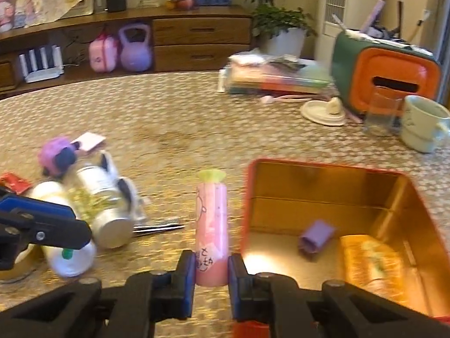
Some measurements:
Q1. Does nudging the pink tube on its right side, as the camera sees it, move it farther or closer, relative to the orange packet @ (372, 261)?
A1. farther

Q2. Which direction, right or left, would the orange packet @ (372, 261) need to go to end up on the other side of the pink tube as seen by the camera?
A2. left

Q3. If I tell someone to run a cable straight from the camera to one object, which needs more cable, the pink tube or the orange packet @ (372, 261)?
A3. the orange packet

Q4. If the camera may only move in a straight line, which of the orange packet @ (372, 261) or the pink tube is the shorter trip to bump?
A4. the pink tube

